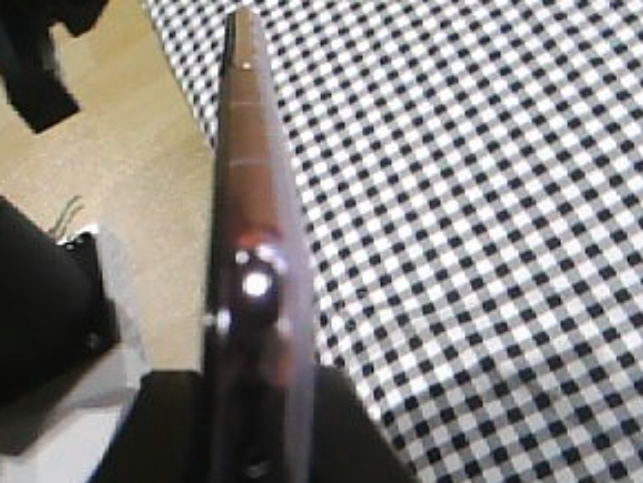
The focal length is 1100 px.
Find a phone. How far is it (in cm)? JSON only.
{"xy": [259, 339], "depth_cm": 9.8}
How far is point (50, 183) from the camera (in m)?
1.911
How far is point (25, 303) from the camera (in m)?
0.545
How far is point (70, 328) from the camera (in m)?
0.581
